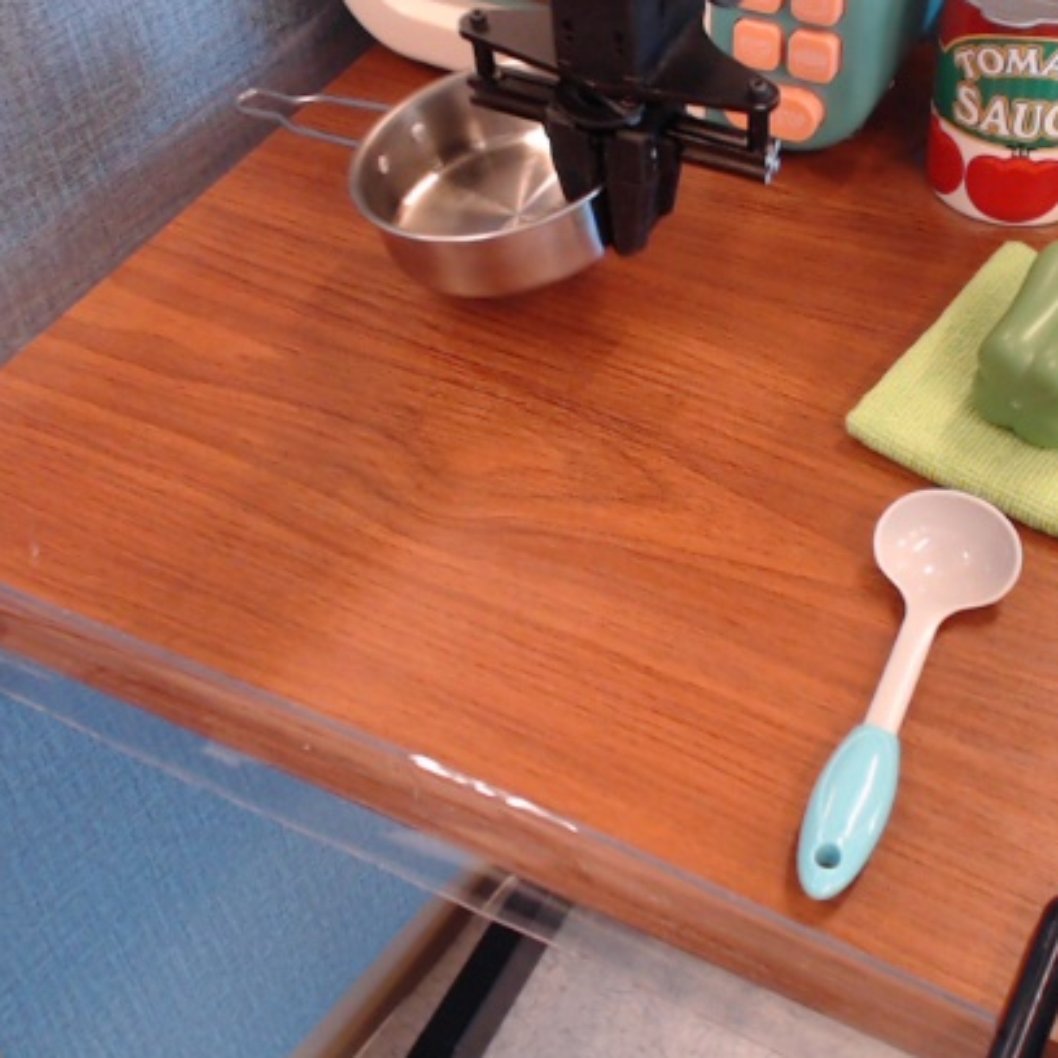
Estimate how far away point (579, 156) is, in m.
0.48
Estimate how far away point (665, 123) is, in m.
0.47
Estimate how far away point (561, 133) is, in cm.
47.4
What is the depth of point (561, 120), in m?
0.47
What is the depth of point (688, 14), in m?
0.47
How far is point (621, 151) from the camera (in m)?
0.47
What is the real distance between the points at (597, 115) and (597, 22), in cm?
4.0
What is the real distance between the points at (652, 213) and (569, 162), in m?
0.03
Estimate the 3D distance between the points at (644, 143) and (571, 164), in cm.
3.0
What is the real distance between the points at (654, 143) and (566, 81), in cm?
3.6
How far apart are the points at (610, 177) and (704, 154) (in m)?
0.05
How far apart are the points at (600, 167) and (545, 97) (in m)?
0.03
